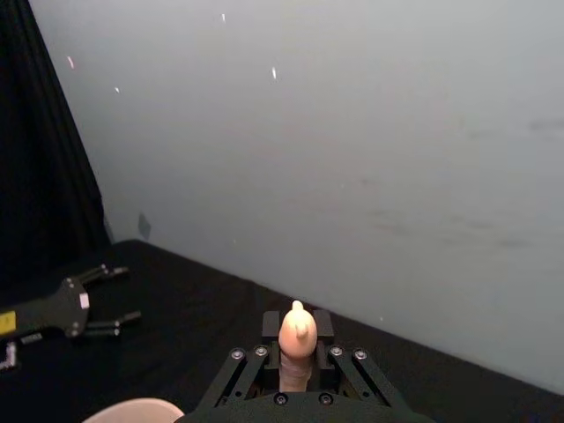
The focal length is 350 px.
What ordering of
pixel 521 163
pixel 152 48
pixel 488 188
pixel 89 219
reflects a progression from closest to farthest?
1. pixel 521 163
2. pixel 488 188
3. pixel 152 48
4. pixel 89 219

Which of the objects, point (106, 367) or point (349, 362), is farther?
point (106, 367)

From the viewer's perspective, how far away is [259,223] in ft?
1.925

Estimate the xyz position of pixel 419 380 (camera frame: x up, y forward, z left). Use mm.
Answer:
(-198, 404, -164)

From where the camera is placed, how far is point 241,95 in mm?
512

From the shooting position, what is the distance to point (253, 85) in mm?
492

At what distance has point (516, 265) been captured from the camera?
357 mm

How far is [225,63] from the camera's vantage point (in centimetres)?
51.0

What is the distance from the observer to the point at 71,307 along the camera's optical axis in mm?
392

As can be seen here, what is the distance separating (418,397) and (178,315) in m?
0.382

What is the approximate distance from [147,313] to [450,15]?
1.963 ft

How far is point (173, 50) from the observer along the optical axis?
0.571m

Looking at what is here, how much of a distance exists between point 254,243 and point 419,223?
29.8 centimetres

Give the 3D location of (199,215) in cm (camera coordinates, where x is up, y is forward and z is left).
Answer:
(-0.7, 69.0, 16.0)

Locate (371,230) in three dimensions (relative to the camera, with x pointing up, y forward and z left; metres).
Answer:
(-0.024, 0.452, -0.119)

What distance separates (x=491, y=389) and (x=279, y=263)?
332mm

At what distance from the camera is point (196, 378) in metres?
0.445

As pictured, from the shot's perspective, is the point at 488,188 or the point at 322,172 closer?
the point at 488,188

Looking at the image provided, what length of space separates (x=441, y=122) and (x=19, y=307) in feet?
1.638

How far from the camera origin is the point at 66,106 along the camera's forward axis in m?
0.885

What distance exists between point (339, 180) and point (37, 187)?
2.728ft

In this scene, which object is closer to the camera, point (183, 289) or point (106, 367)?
point (106, 367)

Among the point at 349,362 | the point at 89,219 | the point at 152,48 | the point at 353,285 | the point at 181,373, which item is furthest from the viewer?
the point at 89,219
